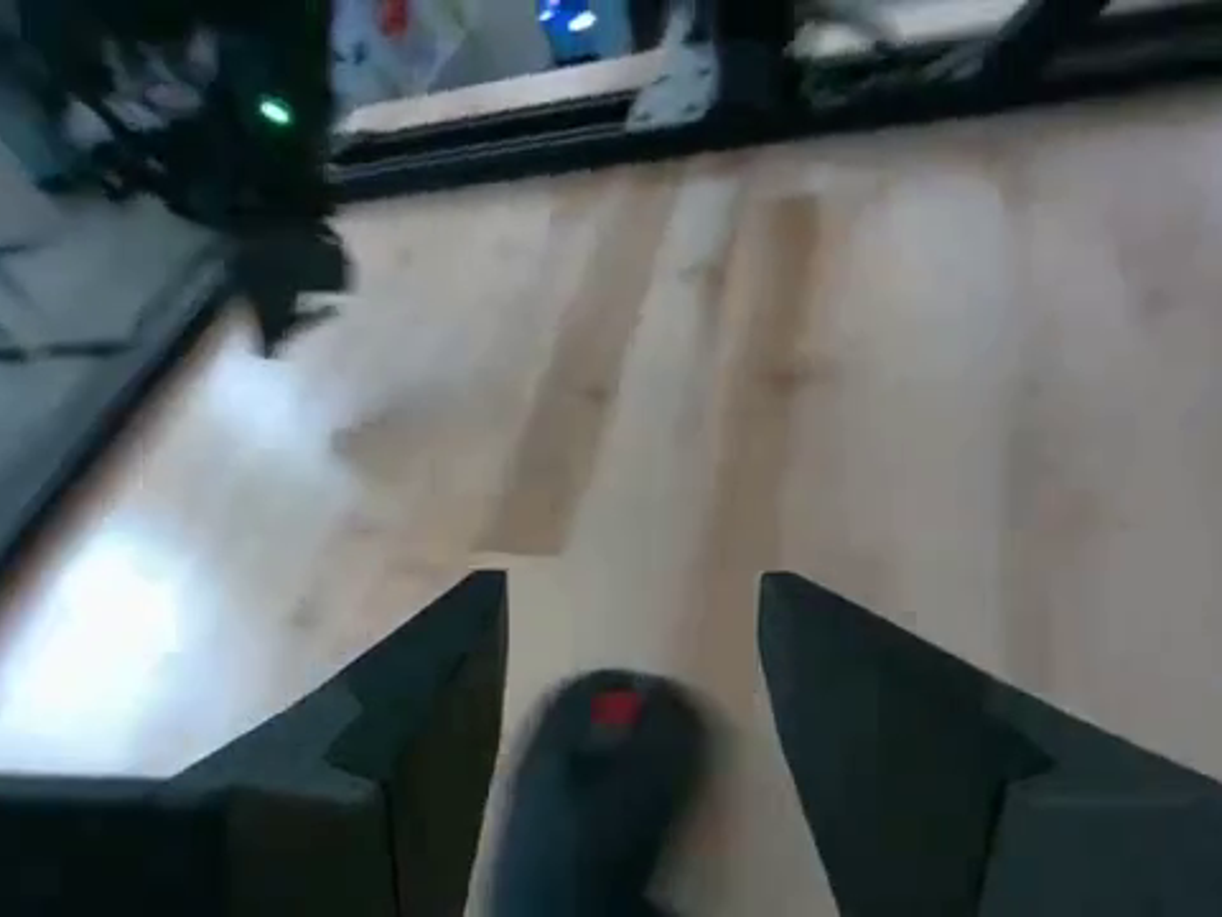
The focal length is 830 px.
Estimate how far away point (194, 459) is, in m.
0.480
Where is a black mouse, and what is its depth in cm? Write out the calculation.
Position in the image: (614, 752)
Edges: (510, 783), (677, 815)
Size in pixels = √((677 - 510)² + (815 - 783)²) = 170 px
Real size ≈ 5.1 cm
Depth = focal length × real size / size in pixels = 830 × 5.1 / 170 = 24.9 cm
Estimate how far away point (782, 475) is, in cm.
34.5
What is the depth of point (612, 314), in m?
0.453
